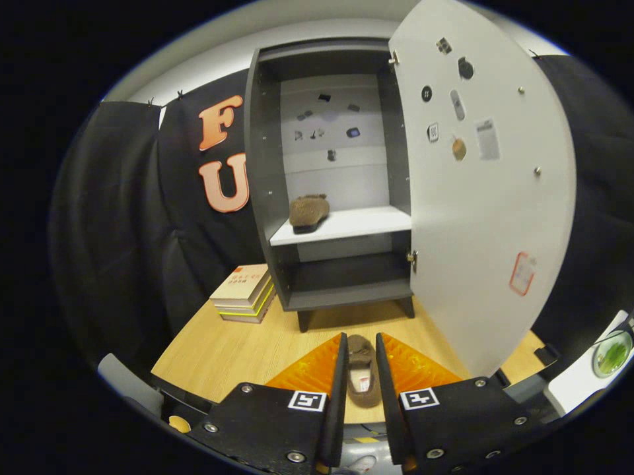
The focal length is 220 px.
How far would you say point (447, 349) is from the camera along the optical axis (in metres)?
0.384

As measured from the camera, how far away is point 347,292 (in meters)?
0.548

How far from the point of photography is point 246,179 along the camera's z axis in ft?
3.334

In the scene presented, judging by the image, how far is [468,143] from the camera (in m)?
0.196

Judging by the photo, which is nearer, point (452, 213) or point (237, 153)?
point (452, 213)

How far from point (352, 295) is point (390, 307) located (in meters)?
0.172

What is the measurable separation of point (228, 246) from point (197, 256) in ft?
0.843

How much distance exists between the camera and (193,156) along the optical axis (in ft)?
3.305

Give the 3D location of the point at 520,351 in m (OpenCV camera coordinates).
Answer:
(0.479, 0.325, 0.271)

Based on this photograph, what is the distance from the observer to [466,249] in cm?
24.9

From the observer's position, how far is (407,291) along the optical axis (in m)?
0.495

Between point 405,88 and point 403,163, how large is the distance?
243 mm

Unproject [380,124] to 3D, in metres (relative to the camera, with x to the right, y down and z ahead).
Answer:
(0.196, -0.455, 0.632)

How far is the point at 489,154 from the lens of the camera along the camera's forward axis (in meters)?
0.165

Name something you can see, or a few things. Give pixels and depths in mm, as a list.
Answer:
- grey shoe cabinet (266, 198): 506 mm
- table (226, 349): 537 mm

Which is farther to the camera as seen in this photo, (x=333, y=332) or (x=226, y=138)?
(x=226, y=138)

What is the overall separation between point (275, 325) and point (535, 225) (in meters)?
0.697

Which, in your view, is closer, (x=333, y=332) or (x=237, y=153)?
(x=333, y=332)
